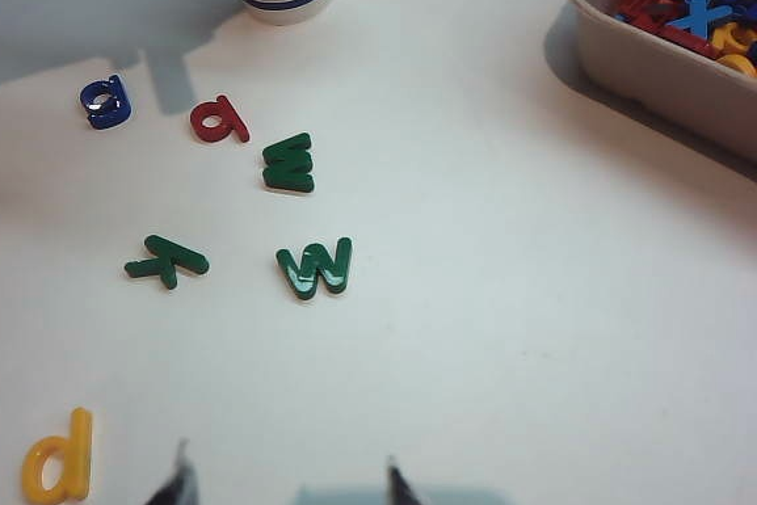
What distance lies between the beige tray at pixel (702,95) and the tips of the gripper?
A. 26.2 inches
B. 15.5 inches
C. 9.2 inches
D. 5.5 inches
C. 9.2 inches
